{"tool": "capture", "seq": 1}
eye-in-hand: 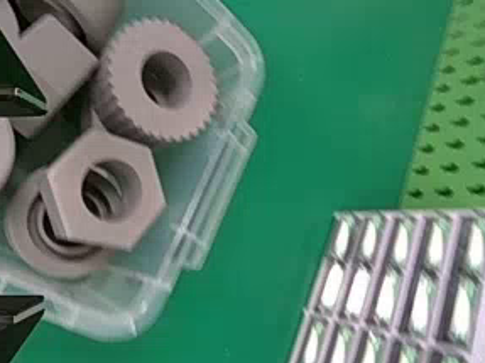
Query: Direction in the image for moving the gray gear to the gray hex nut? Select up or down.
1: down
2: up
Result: 1
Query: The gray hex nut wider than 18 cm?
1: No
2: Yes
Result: 1
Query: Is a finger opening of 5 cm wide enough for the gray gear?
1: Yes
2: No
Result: 2
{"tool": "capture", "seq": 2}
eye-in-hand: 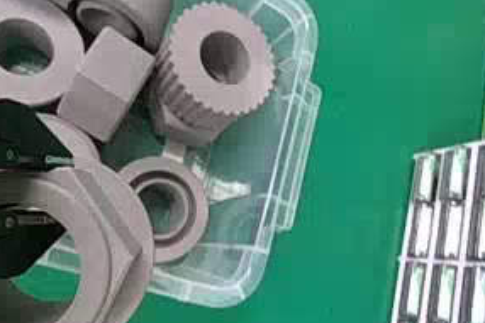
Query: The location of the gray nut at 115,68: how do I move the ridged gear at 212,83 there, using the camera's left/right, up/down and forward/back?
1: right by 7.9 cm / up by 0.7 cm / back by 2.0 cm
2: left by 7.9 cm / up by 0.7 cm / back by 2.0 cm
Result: 2
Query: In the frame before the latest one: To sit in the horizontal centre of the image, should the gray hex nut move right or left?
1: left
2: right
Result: 2
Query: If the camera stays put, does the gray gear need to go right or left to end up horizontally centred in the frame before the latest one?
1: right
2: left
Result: 1
